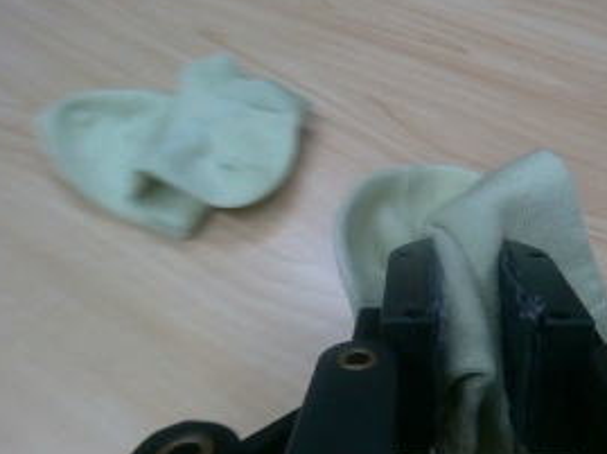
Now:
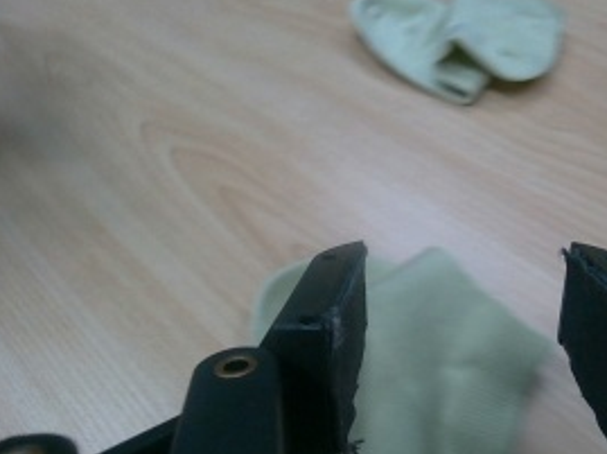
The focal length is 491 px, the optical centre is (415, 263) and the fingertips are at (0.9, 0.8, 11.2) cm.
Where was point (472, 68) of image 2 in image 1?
[181, 197]
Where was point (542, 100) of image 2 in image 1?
[281, 218]
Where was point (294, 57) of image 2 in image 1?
out of view
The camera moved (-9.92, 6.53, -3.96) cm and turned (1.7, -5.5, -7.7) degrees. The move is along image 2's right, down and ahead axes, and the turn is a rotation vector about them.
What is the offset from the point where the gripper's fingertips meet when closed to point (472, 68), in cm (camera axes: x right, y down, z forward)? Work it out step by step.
Match in image 1: (181, 197)
Lens distortion: small
Corrected for the turn = (181, 197) rotated by (-1.7, 5.5, 7.7) degrees = (247, 188)
Parallax in x = 247 - 472 = -225 px
Pixels from centre = 247 - 415 = -168 px
Depth = (focal length * move right - pixels from centre * move ahead) / parallax = (491 * (-9.92) - (-168) * (-3.96)) / (-225) = (-4870.72 - 665.28) / (-225) = -5536 / (-225) = 24.6 cm
Right of the camera = (x - centre x) * depth / focal length = (472 - 415) * 24.6 / 491 = 2.9 cm
Down from the camera = (y - centre y) * depth / focal length = (68 - 263) * 24.6 / 491 = -9.8 cm
From the fingertips = (right, down, depth) - fingertips = (2.9, -9.8, 24.6) - (0.9, 0.8, 11.2) = (2.0, -10.6, 13.4) cm
Is that point where the fingertips would close? no
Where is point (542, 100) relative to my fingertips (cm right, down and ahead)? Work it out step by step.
Match in image 1: (281, 218)
Lens distortion: small
Corrected for the turn = (281, 218) rotated by (-1.7, 5.5, 7.7) degrees = (337, 219)
Parallax in x = 337 - 542 = -205 px
Pixels from centre = 337 - 415 = -78 px
Depth = (focal length * move right - pixels from centre * move ahead) / parallax = (491 * (-9.92) - (-78) * (-3.96)) / (-205) = (-4870.72 - 308.88) / (-205) = -5179.6 / (-205) = 25.3 cm
Right of the camera = (x - centre x) * depth / focal length = (542 - 415) * 25.3 / 491 = 6.5 cm
Down from the camera = (y - centre y) * depth / focal length = (100 - 263) * 25.3 / 491 = -8.4 cm
From the fingertips = (right, down, depth) - fingertips = (6.5, -8.4, 25.3) - (0.9, 0.8, 11.2) = (5.6, -9.2, 14.1) cm
Is that point where the fingertips would close? no
